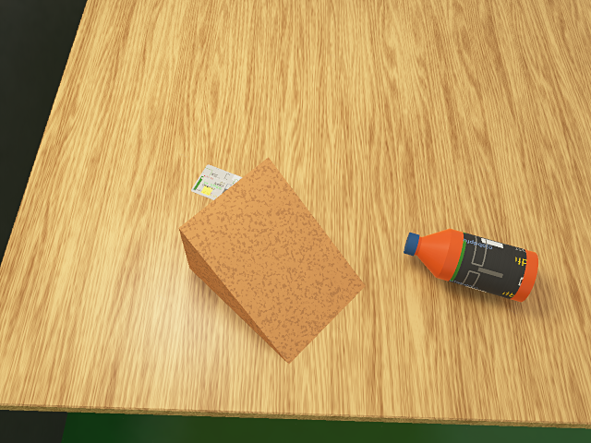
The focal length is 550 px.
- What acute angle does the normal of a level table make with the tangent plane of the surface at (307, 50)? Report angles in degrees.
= 90
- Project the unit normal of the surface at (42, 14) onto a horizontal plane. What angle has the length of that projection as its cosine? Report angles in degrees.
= 0
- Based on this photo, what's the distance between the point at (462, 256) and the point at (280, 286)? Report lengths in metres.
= 0.24
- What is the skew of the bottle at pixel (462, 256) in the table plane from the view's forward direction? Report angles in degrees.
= 78
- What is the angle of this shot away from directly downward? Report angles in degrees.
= 31
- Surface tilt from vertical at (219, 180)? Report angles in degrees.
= 90
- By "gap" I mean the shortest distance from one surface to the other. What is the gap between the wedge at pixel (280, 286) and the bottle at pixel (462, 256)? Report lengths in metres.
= 0.07
